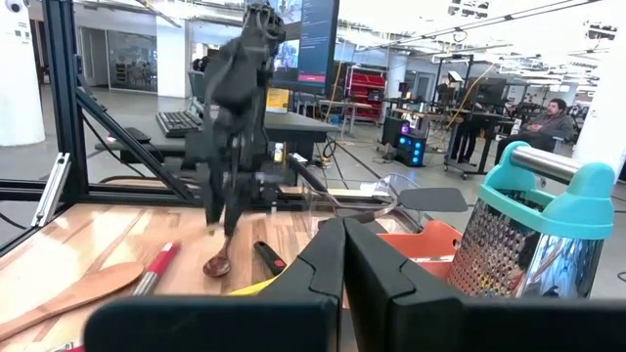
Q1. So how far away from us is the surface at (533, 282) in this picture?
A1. 30.7 cm.

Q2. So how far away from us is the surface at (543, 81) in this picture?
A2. 502.8 cm.

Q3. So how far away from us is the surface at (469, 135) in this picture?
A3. 469.6 cm.

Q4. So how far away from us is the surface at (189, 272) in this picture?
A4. 48.3 cm.

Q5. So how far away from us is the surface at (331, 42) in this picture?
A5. 91.6 cm.

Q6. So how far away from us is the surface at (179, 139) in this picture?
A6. 103.4 cm.

